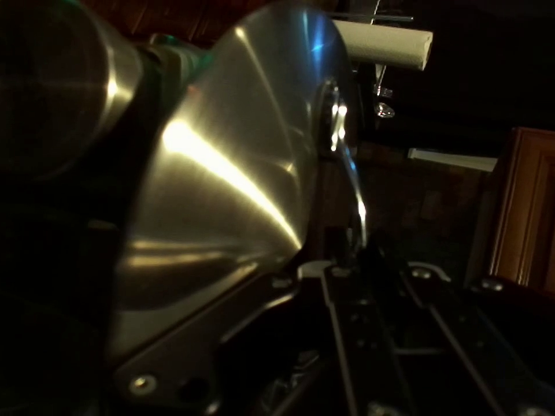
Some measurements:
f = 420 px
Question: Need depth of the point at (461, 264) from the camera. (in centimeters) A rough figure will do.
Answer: Roughly 117 cm

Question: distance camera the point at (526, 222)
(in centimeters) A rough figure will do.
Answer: Roughly 85 cm

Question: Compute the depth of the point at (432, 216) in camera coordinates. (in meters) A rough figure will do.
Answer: Roughly 1.24 m

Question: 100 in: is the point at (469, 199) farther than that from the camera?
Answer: Nope

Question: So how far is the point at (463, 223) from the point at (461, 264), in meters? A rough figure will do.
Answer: Roughly 0.12 m

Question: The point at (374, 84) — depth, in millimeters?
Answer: Roughly 1100 mm

